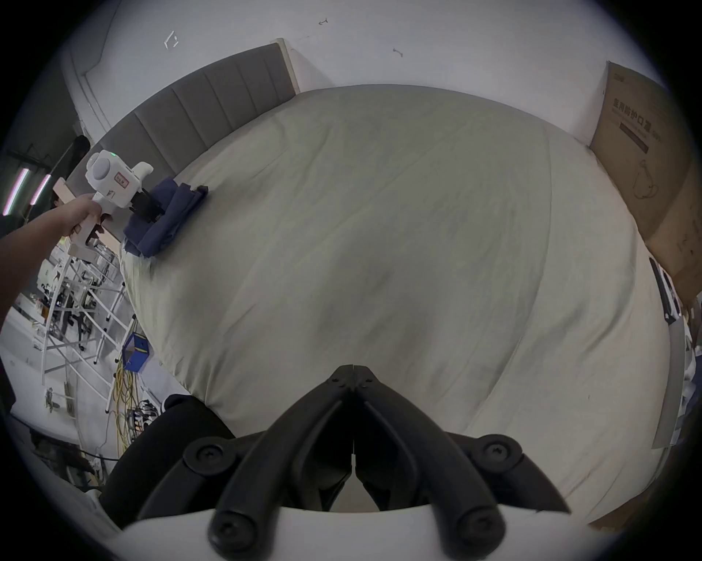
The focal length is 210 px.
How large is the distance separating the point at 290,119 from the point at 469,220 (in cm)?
61.1

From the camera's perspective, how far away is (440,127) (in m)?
0.338

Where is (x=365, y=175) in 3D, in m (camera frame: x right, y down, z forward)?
(0.022, -0.151, 0.272)

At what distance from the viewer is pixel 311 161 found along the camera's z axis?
32.0 centimetres

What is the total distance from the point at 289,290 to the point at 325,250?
0.057 metres

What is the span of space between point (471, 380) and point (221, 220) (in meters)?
0.391

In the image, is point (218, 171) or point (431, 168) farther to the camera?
point (218, 171)

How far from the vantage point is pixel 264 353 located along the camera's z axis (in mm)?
178

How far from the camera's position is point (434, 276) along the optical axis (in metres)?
0.184

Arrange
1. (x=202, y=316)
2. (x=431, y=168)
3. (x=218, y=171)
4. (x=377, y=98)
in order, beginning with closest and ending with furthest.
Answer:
(x=202, y=316) → (x=431, y=168) → (x=218, y=171) → (x=377, y=98)

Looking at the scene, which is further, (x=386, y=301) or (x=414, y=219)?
(x=414, y=219)

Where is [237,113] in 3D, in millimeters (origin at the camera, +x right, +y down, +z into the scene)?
(-488, -722, 614)

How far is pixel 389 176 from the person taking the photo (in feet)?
0.865

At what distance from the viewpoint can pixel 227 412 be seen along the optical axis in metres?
0.156

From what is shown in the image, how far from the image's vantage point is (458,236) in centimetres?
20.0

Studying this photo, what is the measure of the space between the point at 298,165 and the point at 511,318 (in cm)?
37.7

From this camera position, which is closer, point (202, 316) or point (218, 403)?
point (218, 403)

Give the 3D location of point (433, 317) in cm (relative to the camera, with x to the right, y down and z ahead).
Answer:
(7.0, 3.1, 16.6)

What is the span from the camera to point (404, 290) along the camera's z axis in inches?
7.17

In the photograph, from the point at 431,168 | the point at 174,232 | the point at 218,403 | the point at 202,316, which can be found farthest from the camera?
the point at 174,232

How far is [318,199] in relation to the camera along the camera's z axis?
0.861 ft

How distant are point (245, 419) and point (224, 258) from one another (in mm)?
202

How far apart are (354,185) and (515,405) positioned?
0.308m
